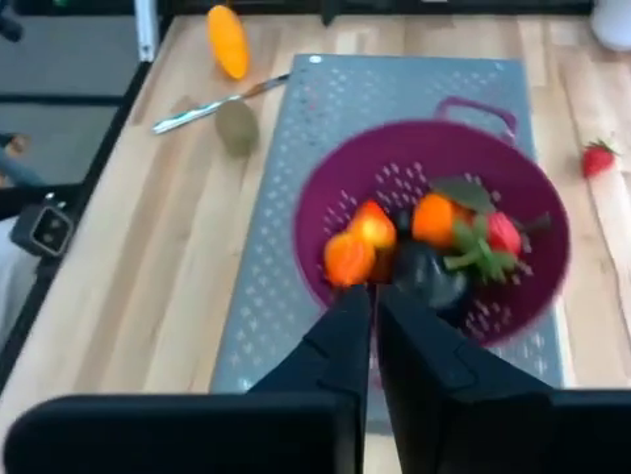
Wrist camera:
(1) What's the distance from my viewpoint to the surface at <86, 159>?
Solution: Around 68.3 inches.
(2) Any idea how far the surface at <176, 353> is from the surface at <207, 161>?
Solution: Estimated: 9.3 inches.
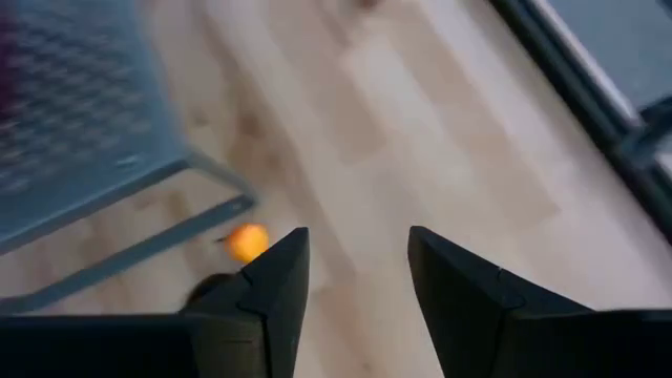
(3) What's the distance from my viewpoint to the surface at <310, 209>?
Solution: Around 11.1 inches.
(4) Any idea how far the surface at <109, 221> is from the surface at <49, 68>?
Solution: Estimated: 6.4 inches.
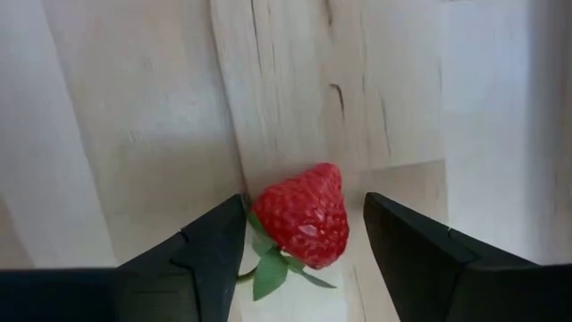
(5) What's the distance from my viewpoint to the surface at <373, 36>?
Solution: Around 4.0 inches.
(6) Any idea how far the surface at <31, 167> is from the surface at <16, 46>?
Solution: Estimated: 1.7 inches.
